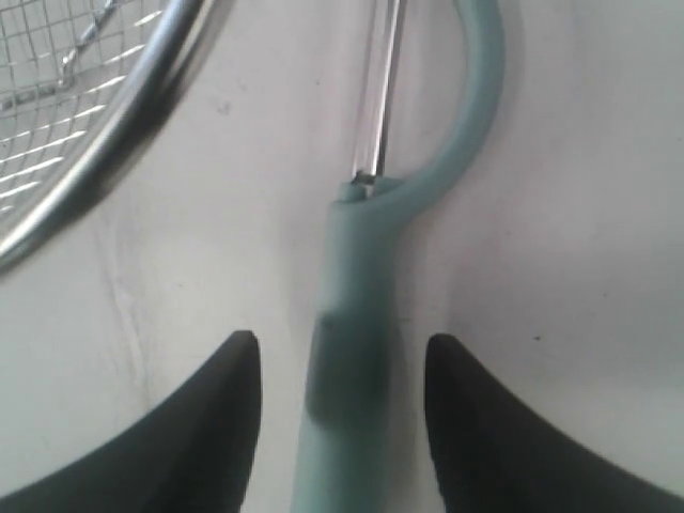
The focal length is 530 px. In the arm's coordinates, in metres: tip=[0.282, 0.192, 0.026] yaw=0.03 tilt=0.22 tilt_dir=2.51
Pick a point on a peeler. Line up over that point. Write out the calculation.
Peeler: pixel (352, 311)
Where the gripper would land: (348, 381)
Error right in the image ~ -0.001 m
Error up in the image ~ 0.015 m
Image right, in the arm's axes = (cos(yaw), sin(yaw)) = (cos(0.03), sin(0.03)) = (1.000, 0.030)
Image up, in the arm's axes = (-sin(yaw), cos(yaw)) = (-0.030, 1.000)
Move = error right * image right + error up * image up = -0.001 * (1.000, 0.030) + 0.015 * (-0.030, 1.000) = (-0.001, 0.015) m
Goal = tip + move = (0.282, 0.192) + (-0.001, 0.015) = (0.281, 0.207) m
Length of the move = sqrt((-0.001)**2 + 0.015**2) = 0.015 m
Lined up already (within 0.02 m)? 0.015 < 0.02, so yes
